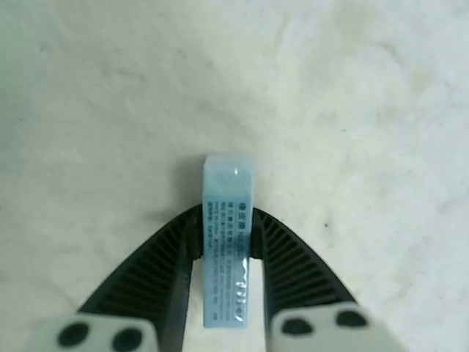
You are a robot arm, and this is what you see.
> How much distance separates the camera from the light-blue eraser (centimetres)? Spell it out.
twelve centimetres
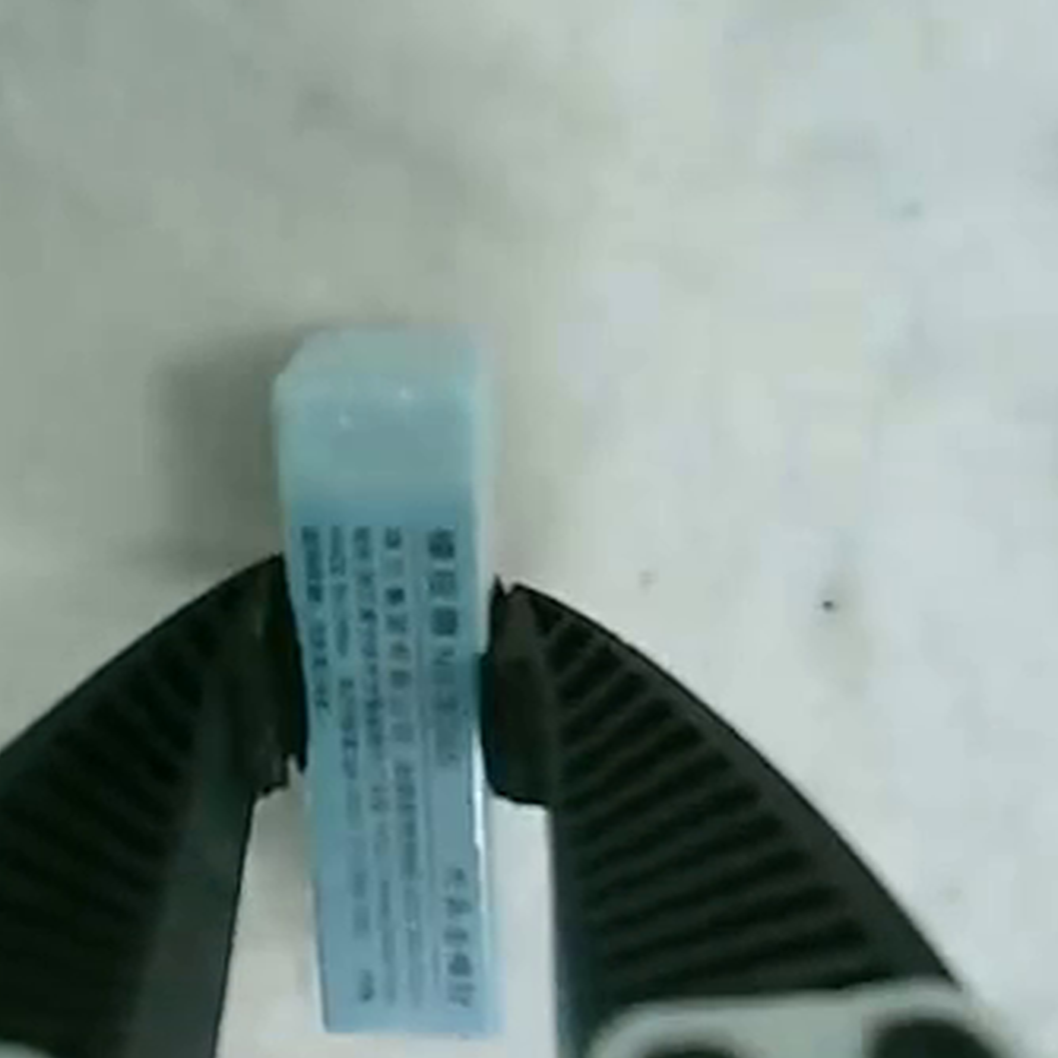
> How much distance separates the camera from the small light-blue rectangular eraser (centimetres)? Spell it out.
twelve centimetres
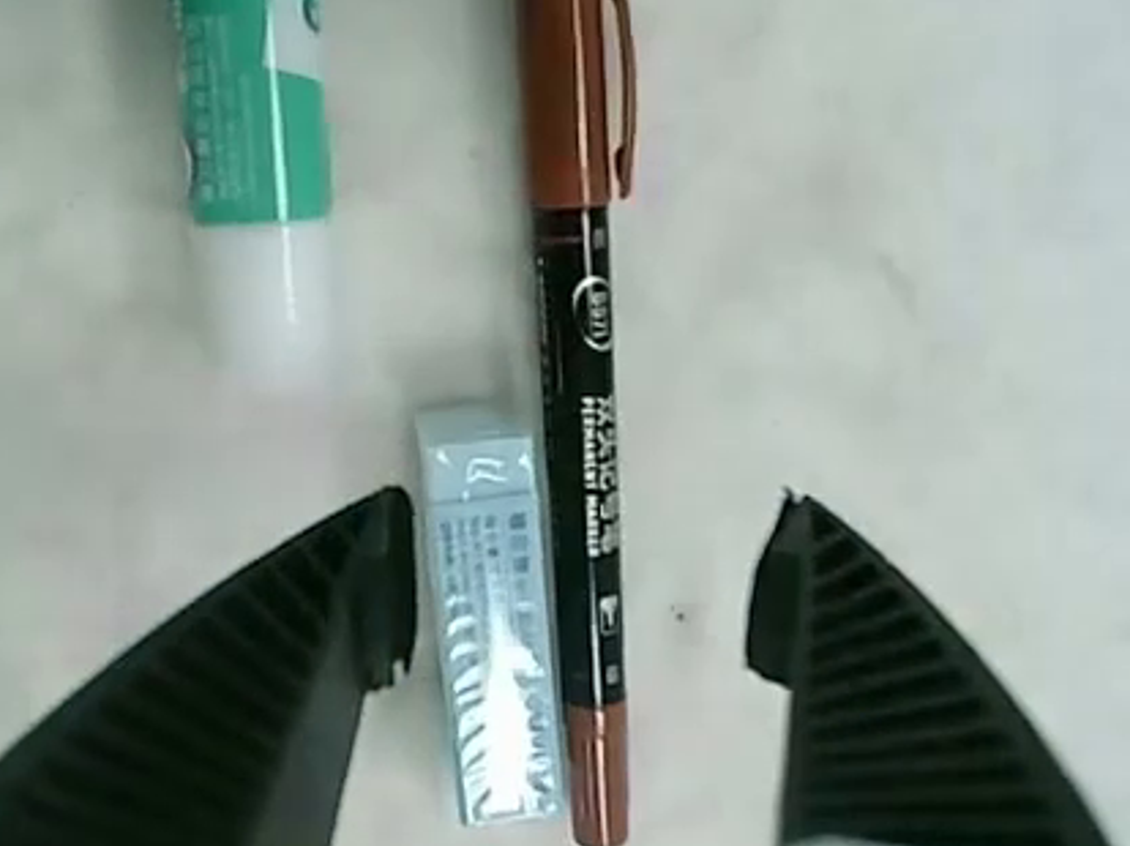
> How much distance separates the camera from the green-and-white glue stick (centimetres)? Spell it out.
sixteen centimetres
